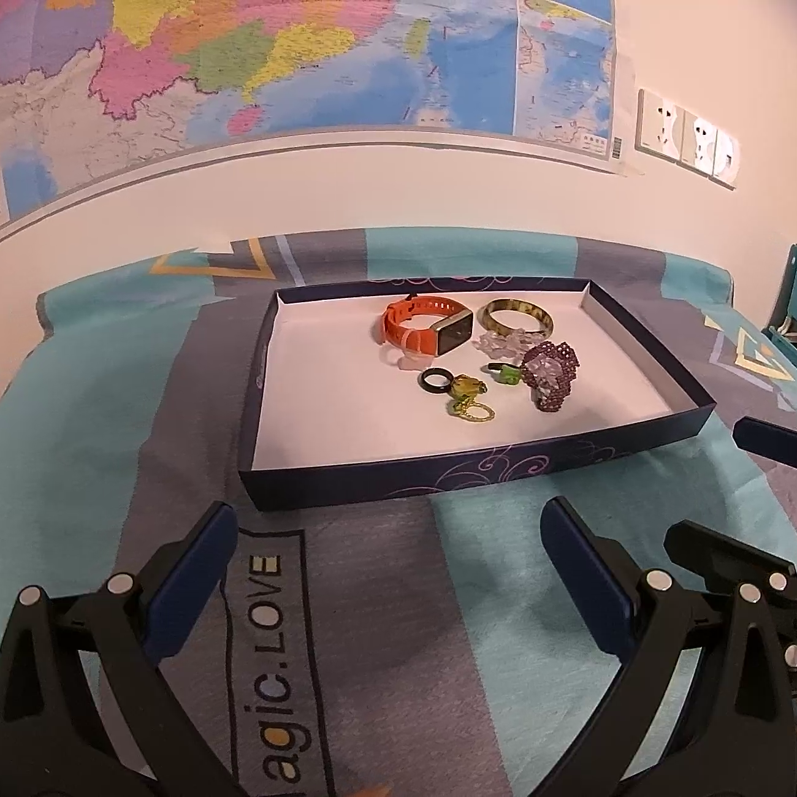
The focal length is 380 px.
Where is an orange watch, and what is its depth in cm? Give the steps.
Pixel: (454, 330)
Endpoints: (384, 313), (471, 335)
Span in pixels = √((471 - 384)² + (335 - 313)²) = 90 px
Real span ≈ 6.8 cm
Distance from the camera = focal length · real span / span in pixels = 380 · 6.8 / 90 = 28.7 cm
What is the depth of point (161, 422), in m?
0.218
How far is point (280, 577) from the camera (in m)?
0.149
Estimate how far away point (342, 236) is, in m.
0.365
